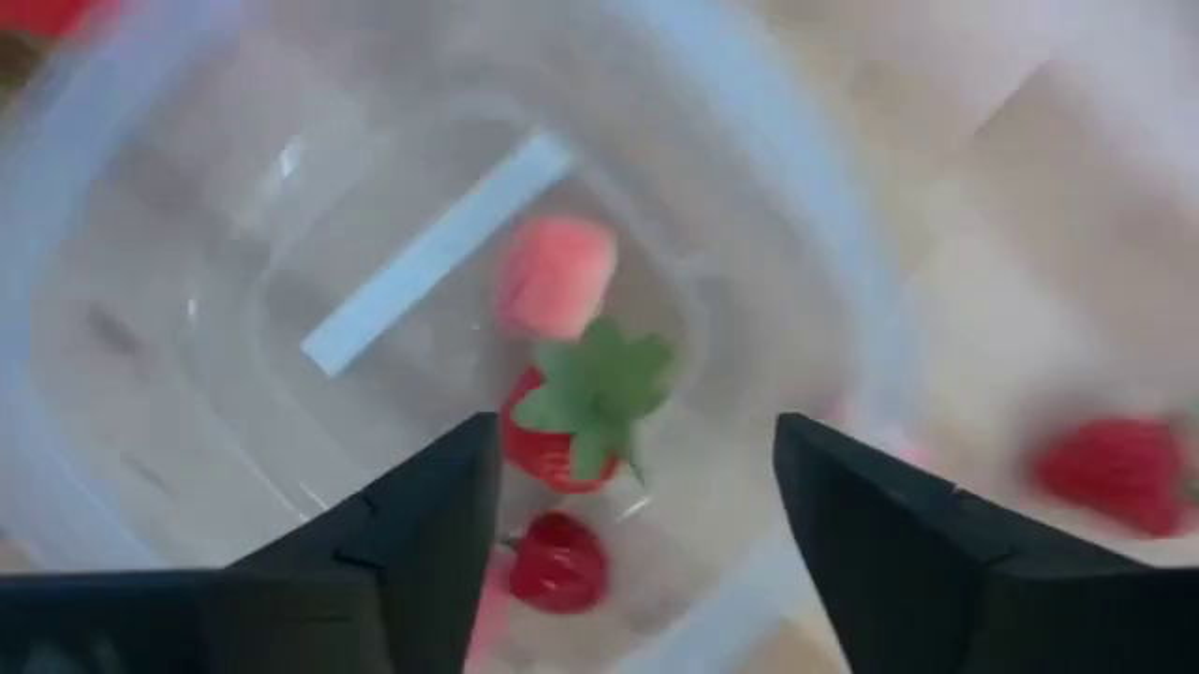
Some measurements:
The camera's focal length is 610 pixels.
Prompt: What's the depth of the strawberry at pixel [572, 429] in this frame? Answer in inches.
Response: 5.9 in

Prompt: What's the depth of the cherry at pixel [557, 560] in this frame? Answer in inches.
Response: 6.3 in

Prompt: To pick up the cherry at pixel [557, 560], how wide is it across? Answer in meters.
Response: 0.025 m

